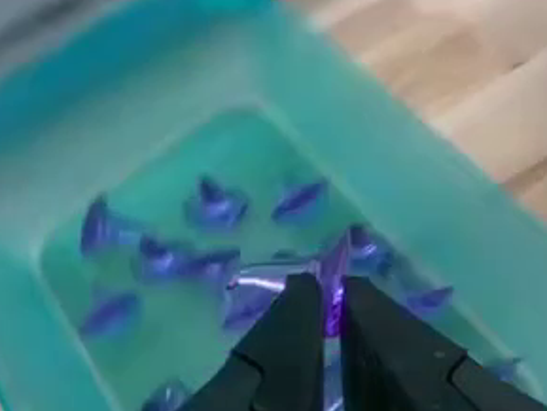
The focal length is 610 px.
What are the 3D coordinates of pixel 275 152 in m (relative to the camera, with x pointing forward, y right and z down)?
(0.242, 0.001, -0.021)

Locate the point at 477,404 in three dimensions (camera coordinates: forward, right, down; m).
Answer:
(0.063, 0.021, 0.020)

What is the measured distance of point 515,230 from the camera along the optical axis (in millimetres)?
214

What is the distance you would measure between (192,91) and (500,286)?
5.45 inches

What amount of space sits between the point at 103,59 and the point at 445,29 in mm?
143

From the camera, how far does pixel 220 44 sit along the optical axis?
0.761 feet

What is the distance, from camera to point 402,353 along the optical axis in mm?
76

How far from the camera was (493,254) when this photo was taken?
212mm

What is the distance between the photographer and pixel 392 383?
70 millimetres

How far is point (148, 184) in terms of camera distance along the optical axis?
0.243m

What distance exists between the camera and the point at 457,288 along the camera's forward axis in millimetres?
209

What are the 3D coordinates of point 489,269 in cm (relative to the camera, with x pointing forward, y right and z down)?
(21.0, 7.4, 2.2)

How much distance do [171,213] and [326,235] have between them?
6.0 centimetres

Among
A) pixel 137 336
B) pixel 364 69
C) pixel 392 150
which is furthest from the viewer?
pixel 364 69

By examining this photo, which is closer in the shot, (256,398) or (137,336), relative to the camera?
(256,398)

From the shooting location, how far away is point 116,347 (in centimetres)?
21.4

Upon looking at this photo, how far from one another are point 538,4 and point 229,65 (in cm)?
13.3

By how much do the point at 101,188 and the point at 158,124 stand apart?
0.112ft

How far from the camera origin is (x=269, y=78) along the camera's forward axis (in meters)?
0.257

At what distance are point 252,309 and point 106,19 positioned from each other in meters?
0.108

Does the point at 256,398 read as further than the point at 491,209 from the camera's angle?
No

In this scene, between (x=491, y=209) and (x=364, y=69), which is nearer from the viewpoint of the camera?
(x=491, y=209)

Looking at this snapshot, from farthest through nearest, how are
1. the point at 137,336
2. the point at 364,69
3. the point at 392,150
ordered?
the point at 364,69, the point at 392,150, the point at 137,336
